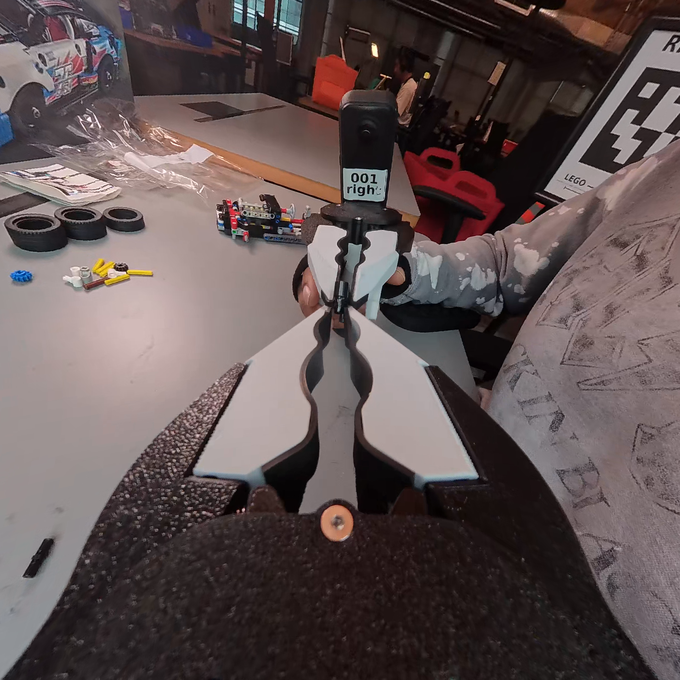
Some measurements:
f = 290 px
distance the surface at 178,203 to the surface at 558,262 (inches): 21.7
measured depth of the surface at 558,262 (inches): 13.3
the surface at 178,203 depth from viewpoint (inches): 18.2
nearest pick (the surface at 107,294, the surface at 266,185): surface at 107,294
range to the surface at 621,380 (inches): 7.6
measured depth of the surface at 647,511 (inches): 6.3
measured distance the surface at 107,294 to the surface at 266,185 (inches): 17.8
